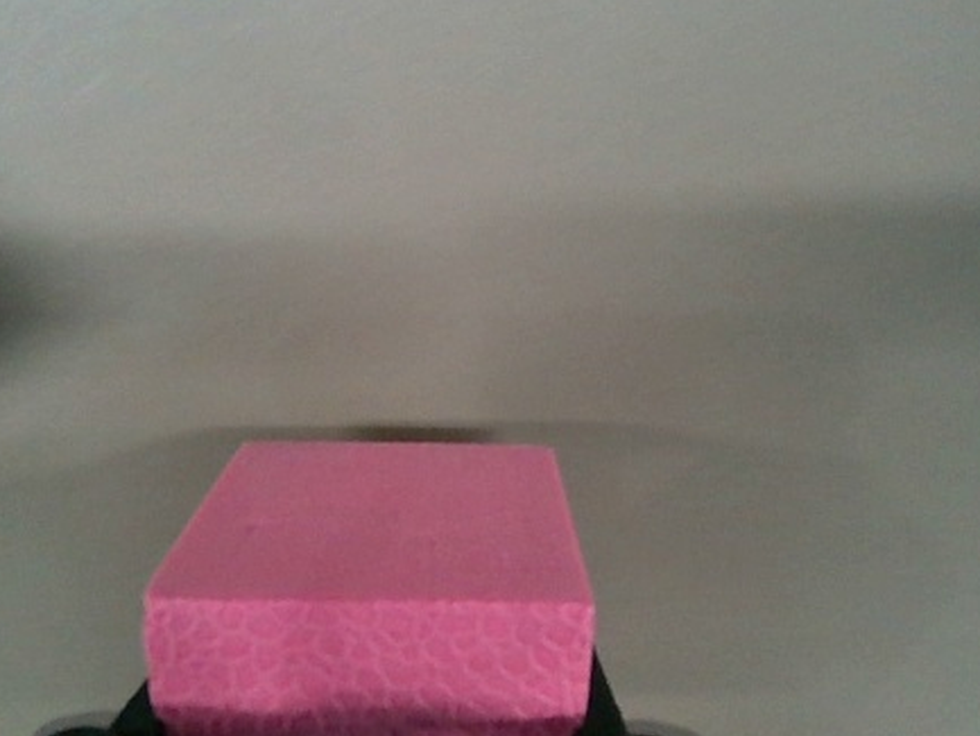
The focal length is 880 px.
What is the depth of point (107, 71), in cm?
17.2
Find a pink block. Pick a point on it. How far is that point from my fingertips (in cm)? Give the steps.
Where the fingertips would meet: pixel (386, 697), depth ≈ 16.4 cm
Pink block: pixel (372, 621), depth ≈ 12.0 cm
Forward = object depth − fingertip depth = 12.0 − 16.4 = -4.4 cm
Right of the fingertips ≈ 0.1 cm
Down from the fingertips ≈ -2.7 cm
Straight-line distance = √(forward² + right² + down²) = √((-4.4)² + 0.1² + (-2.7)²) = 5.2 cm
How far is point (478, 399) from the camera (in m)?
0.196
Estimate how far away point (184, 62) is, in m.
0.171
